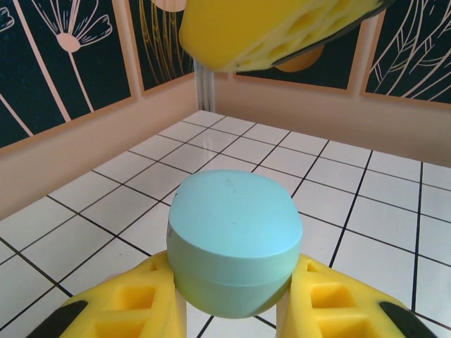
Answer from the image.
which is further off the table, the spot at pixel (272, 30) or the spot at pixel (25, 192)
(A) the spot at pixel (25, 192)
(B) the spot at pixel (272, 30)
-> B
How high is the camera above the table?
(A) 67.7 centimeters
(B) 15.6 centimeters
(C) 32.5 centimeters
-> C
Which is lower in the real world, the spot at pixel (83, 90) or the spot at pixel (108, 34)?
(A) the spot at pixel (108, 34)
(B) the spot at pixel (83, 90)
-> B
